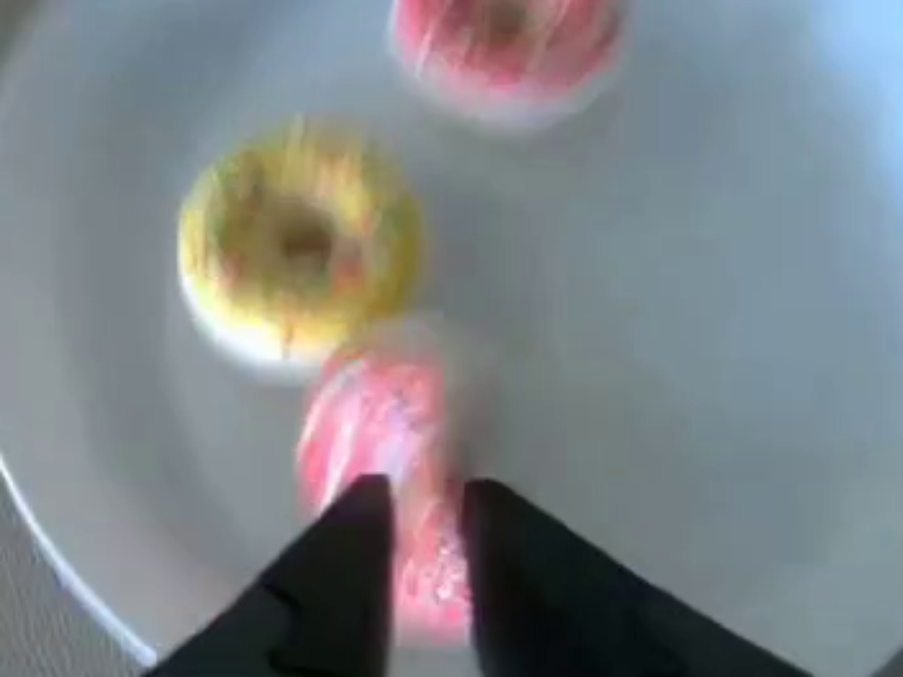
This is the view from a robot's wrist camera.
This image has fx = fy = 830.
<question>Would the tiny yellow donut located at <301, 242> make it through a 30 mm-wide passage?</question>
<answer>no</answer>
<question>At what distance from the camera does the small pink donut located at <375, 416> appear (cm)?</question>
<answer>14 cm</answer>
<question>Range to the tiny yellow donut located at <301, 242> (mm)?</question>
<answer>157 mm</answer>
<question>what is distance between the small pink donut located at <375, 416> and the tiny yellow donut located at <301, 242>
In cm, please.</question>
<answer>4 cm</answer>
